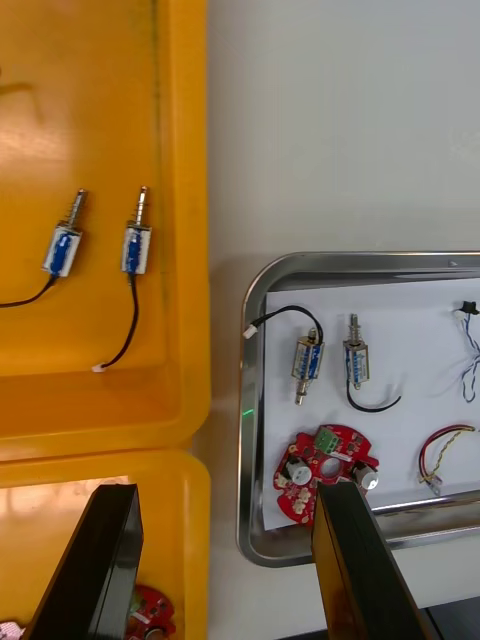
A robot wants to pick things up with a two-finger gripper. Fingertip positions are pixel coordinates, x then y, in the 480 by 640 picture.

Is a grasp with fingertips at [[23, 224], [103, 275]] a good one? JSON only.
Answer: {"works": true}

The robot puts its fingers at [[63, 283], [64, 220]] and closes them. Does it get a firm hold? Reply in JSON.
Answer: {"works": false, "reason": "too_narrow"}

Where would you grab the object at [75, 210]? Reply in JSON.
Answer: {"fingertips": [[32, 237], [93, 266]]}

